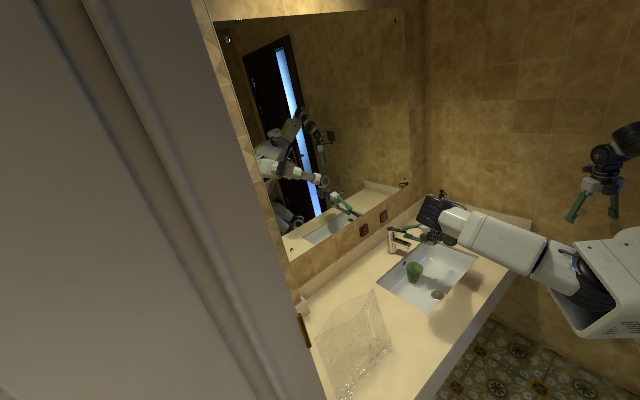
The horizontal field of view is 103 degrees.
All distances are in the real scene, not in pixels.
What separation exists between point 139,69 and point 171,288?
196mm

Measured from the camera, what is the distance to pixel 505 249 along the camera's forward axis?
63.1cm

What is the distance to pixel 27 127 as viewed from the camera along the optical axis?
17.1 cm

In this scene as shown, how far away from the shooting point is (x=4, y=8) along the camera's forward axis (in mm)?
154

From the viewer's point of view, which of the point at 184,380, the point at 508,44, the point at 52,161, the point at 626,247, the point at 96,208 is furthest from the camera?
the point at 508,44

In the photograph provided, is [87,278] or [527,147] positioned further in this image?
[527,147]

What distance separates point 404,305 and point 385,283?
8.57 inches

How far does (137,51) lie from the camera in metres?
0.194

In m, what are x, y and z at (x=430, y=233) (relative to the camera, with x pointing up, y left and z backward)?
(-0.151, -0.497, -1.151)

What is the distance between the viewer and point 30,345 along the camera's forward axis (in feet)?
0.650

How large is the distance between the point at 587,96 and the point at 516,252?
2.851 ft

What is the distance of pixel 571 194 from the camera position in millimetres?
1166

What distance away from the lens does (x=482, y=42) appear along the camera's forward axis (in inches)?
46.59

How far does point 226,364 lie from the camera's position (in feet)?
1.036

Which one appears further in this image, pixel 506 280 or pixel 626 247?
pixel 506 280

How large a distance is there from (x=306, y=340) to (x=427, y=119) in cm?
150.9

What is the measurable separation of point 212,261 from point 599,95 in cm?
144.8

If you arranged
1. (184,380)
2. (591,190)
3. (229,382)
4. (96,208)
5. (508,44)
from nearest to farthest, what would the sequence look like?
(96,208) < (184,380) < (229,382) < (591,190) < (508,44)

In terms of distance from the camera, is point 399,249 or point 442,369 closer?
point 442,369

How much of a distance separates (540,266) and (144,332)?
788 mm

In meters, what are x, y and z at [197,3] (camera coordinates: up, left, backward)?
(0.507, 0.316, -0.662)

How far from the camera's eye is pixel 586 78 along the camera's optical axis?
3.224 ft

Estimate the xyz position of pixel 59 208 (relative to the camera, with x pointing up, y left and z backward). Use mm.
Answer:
(-6, 193, -190)
